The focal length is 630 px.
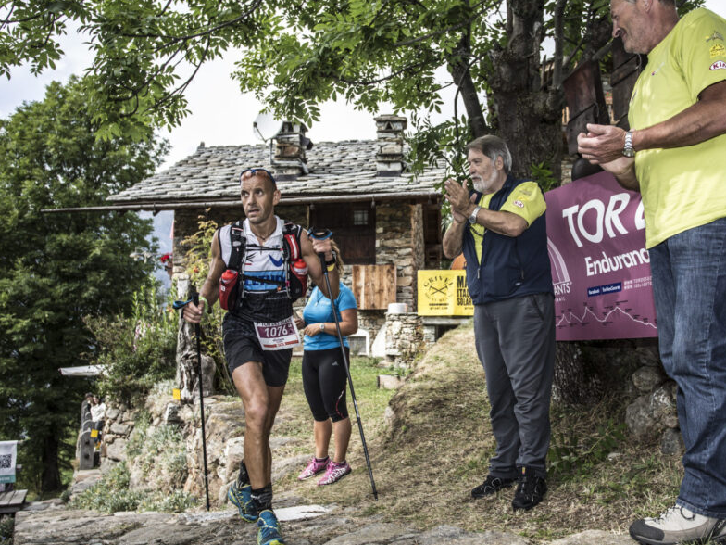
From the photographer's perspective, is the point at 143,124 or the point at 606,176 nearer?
the point at 606,176

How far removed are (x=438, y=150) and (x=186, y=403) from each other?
612 centimetres

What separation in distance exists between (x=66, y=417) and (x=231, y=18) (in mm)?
19083

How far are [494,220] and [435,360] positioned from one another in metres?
4.45

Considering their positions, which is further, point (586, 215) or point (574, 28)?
point (574, 28)

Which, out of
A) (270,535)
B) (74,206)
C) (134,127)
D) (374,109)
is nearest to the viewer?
(270,535)

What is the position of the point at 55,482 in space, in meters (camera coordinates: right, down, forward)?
(-10.13, 6.91, 21.62)

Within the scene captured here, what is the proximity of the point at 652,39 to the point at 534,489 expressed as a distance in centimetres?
229

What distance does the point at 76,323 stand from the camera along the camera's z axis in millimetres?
22184

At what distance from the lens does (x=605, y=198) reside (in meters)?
3.99

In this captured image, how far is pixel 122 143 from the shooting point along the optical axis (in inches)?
989

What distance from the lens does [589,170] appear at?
13.4 feet

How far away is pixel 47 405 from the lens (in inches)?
839

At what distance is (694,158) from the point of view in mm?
2301

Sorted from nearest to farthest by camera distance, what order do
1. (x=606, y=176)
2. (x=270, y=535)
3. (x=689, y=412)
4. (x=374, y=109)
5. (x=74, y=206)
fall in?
(x=689, y=412)
(x=270, y=535)
(x=606, y=176)
(x=374, y=109)
(x=74, y=206)

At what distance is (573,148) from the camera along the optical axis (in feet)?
14.4

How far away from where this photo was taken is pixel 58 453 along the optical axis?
76.0 feet

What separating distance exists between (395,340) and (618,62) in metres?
9.80

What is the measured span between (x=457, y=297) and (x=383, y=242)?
3290 millimetres

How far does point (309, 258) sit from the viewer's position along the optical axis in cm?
396

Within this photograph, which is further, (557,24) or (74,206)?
(74,206)

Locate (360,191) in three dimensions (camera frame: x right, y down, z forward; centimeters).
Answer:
(-5, -193, 1505)

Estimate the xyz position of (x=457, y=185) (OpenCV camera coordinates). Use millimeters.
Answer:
(528, -481, 3479)
